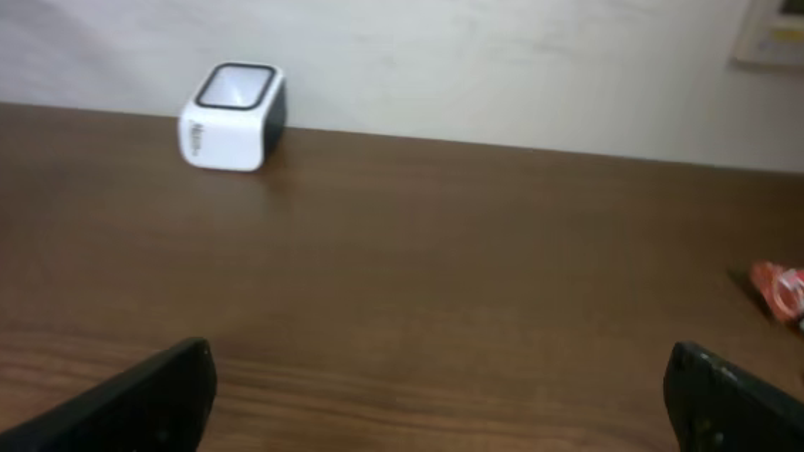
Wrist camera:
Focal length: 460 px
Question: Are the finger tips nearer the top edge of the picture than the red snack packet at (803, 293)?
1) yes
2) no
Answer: 2)

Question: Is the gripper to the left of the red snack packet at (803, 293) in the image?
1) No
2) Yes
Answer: 2)

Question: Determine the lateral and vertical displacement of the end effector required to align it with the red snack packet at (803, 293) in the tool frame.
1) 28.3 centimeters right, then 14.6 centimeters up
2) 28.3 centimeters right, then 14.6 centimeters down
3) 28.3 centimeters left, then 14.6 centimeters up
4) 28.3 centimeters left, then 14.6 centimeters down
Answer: 2)

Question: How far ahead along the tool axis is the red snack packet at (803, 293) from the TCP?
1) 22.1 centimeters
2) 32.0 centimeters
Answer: 1)

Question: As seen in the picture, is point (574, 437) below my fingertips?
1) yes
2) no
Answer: 1)

